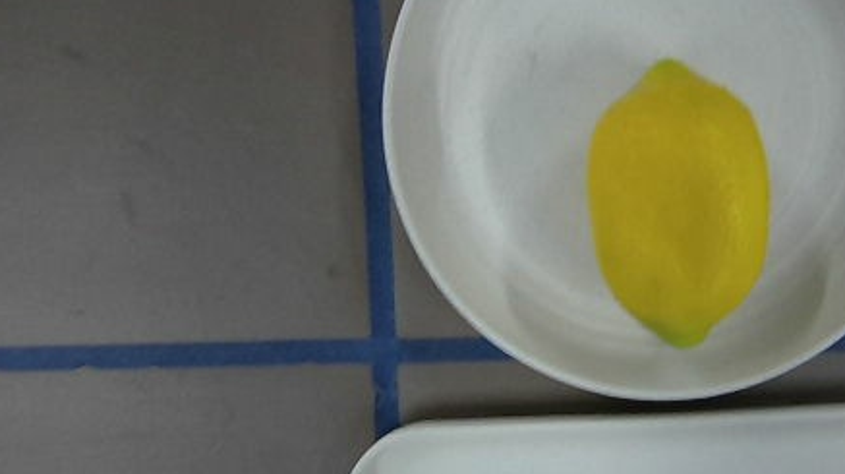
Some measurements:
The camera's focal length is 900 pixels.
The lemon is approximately 0.057 m in width.
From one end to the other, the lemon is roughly 0.095 m.
